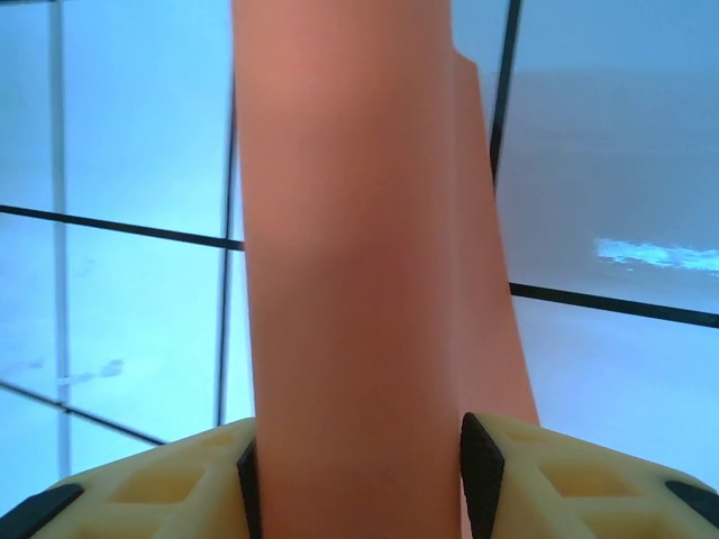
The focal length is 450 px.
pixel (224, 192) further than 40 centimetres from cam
no
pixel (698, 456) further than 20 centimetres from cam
no
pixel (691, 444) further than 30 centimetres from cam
no
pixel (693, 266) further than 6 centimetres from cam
yes
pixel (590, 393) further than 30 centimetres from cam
no
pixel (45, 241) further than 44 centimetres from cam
no
